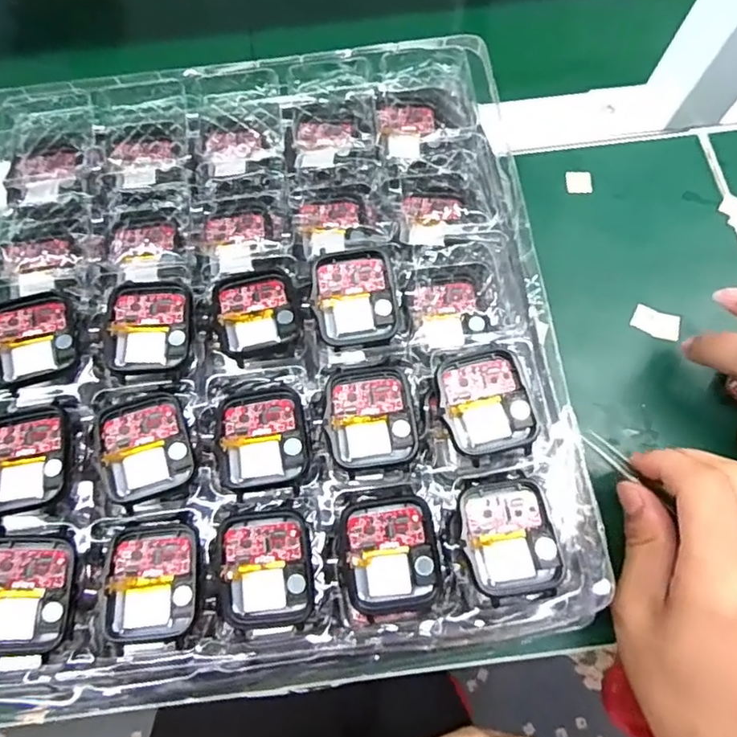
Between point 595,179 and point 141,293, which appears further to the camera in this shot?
point 595,179

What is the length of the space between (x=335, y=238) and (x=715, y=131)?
11.31 inches

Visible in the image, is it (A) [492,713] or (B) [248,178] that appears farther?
(A) [492,713]

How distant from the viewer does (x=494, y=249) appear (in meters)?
0.277

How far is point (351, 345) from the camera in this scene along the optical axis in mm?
263

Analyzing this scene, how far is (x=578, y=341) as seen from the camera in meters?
0.347

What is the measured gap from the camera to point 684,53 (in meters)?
0.359

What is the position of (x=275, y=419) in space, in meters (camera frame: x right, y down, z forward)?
(-0.041, 0.022, 0.248)

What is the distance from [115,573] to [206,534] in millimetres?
38

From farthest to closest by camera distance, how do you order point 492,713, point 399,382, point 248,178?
point 492,713 > point 248,178 > point 399,382

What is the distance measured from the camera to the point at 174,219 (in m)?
0.285

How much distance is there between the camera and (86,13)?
1.110 meters

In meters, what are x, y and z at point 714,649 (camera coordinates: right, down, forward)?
(0.137, 0.111, 0.237)

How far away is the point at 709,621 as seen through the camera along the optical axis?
236 mm

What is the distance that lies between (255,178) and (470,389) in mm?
154

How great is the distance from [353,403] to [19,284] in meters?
0.171

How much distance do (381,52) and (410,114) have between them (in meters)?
0.035

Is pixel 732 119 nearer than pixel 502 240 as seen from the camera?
No

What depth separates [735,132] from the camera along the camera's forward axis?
0.395 meters

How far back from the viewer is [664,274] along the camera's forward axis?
1.193ft

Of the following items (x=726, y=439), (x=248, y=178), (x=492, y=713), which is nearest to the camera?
(x=248, y=178)

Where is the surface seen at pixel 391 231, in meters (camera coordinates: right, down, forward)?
(0.011, -0.068, 0.285)

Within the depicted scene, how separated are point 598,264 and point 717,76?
0.131 meters
